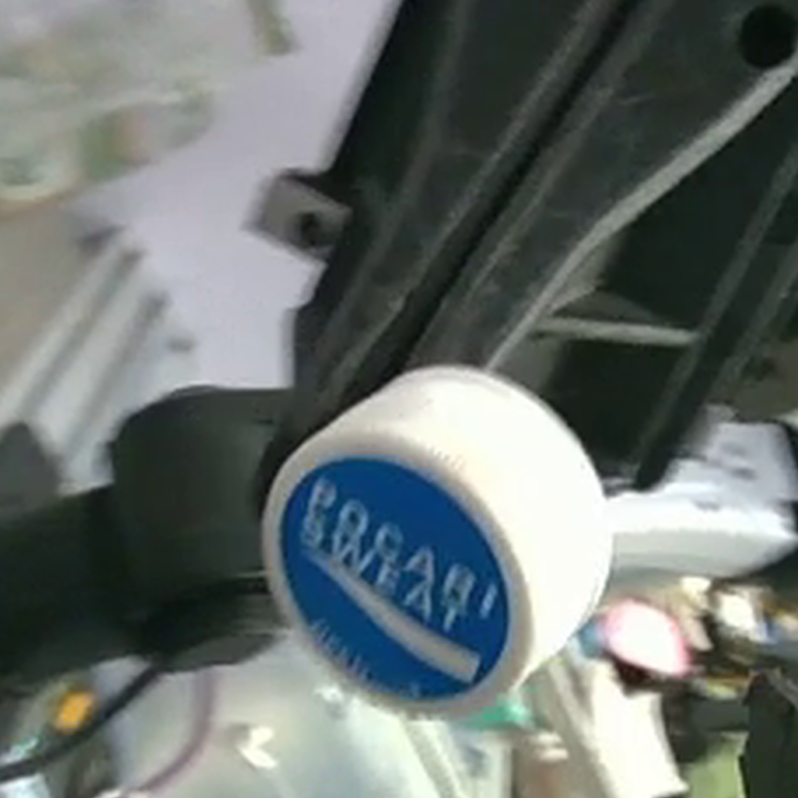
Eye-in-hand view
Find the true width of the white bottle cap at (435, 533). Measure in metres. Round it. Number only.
0.03
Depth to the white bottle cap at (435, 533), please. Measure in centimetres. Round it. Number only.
12
